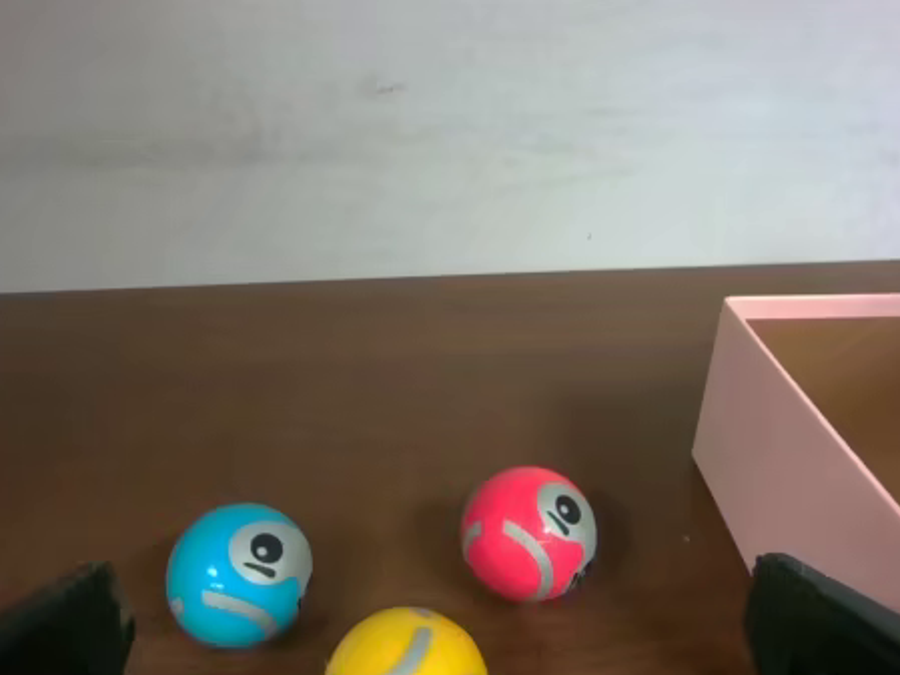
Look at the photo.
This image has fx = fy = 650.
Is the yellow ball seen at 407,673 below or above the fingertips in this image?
Below.
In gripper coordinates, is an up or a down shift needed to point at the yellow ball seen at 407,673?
Down.
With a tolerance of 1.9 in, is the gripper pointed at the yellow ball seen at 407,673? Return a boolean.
False
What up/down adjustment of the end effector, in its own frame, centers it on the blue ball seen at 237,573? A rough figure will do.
Down 4 in.
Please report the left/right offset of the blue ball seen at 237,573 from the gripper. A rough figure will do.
Left 3 in.
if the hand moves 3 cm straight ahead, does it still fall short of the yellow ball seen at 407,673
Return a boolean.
True
